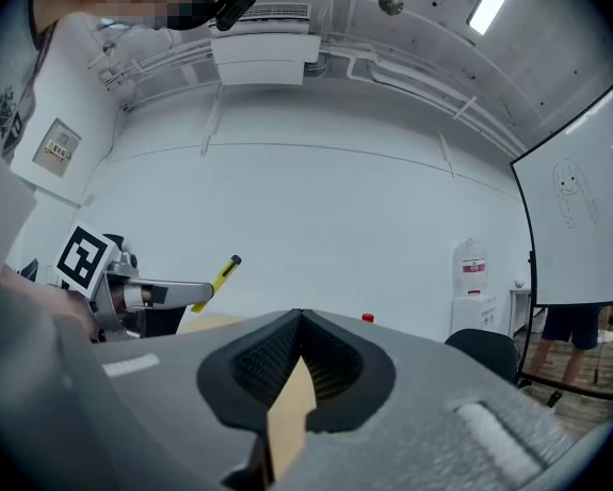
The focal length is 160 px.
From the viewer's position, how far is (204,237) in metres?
1.037

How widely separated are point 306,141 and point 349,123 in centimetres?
49.8

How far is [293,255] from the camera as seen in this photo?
1058mm

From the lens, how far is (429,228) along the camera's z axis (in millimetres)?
1146

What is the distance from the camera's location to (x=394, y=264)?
108.9 centimetres

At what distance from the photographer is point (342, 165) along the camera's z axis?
1.179 m

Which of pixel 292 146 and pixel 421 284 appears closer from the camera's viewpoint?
pixel 421 284

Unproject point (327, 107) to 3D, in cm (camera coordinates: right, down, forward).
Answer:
(22.4, -137.5, 128.4)

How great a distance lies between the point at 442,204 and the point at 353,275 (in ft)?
3.596

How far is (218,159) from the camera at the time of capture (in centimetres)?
113.2

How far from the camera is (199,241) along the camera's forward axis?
40.59 inches

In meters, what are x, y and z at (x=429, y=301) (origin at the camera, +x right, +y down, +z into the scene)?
(0.950, 0.447, 1.061)

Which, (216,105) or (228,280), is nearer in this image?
(228,280)

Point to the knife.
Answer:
[222, 276]

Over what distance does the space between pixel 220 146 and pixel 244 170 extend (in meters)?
0.383

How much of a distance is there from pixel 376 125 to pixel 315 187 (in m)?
0.999

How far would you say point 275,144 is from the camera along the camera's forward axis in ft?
3.863

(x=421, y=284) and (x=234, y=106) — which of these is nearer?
(x=421, y=284)
